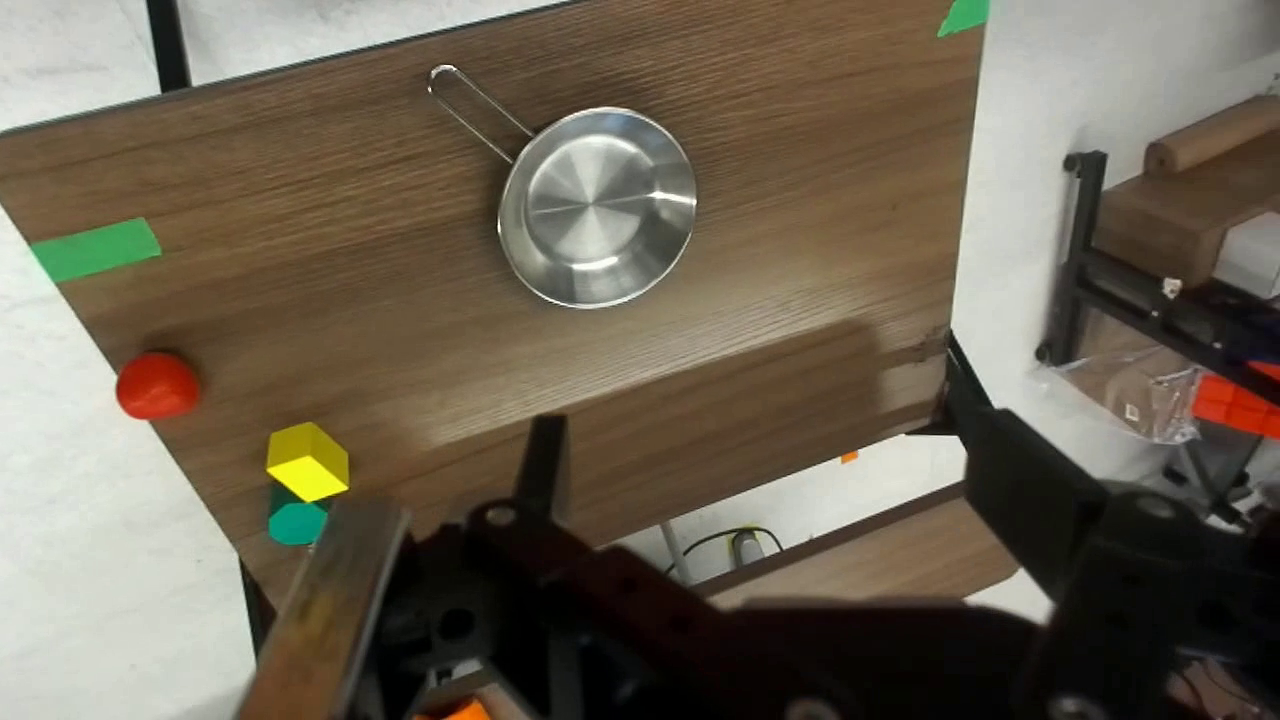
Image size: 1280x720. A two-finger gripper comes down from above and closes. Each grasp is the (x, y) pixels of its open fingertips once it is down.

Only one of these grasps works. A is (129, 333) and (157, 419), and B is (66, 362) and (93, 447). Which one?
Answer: A

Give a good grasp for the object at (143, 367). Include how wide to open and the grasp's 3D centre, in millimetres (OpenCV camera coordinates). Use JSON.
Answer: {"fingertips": [[103, 358], [219, 394]], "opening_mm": 64, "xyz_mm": [-292, 11, 452]}

